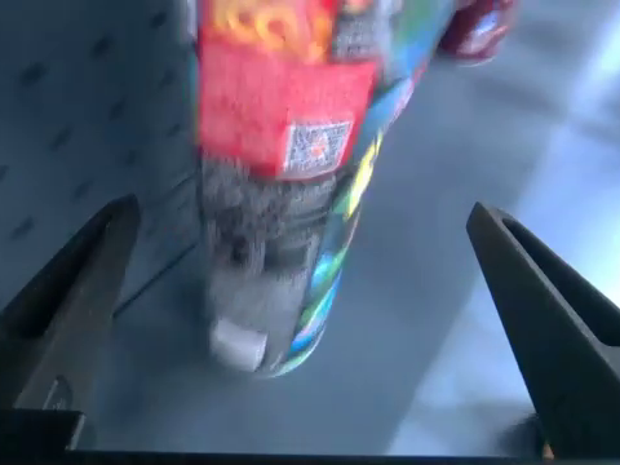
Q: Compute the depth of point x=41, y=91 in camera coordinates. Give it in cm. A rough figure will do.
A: approx. 13 cm
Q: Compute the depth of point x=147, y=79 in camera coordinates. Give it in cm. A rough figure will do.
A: approx. 16 cm
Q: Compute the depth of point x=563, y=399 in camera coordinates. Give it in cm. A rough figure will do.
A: approx. 9 cm
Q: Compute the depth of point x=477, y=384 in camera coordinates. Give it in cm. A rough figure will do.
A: approx. 24 cm
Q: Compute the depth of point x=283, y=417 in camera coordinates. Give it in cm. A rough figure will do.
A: approx. 21 cm
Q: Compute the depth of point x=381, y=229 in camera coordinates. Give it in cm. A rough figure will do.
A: approx. 30 cm
